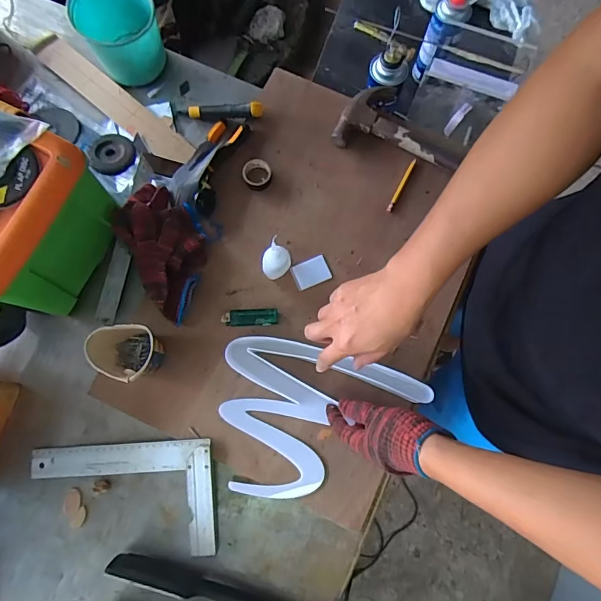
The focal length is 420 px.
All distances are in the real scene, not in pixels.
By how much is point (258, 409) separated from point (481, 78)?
0.620 meters

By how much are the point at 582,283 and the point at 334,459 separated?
0.378 m

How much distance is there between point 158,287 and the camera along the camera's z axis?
0.601 meters

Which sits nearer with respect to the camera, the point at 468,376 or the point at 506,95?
the point at 468,376

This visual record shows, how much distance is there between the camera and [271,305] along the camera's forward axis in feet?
2.055

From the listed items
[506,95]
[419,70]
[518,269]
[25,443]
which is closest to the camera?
[518,269]

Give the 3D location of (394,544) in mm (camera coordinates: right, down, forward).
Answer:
(275, 711, 1229)

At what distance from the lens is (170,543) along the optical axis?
1.874 feet

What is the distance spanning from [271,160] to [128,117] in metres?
0.252

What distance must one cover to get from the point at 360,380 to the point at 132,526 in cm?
37.2

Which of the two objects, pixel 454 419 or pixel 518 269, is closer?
pixel 518 269

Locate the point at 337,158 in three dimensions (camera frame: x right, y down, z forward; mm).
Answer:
(59, -227, 676)

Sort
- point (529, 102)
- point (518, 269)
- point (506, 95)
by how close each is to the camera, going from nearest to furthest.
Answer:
1. point (529, 102)
2. point (518, 269)
3. point (506, 95)

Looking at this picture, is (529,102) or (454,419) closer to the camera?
(529,102)

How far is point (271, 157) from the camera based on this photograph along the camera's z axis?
0.671m

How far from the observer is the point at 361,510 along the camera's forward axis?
556 mm

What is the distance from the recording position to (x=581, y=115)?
314 millimetres

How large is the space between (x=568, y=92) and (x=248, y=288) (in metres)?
0.444

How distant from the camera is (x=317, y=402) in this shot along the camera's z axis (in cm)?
58.7

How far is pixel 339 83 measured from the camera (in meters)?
0.950

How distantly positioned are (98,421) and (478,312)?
21.56 inches

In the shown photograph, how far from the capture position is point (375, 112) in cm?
66.5

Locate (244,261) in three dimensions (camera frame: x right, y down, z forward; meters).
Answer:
(-0.085, -0.060, 0.640)
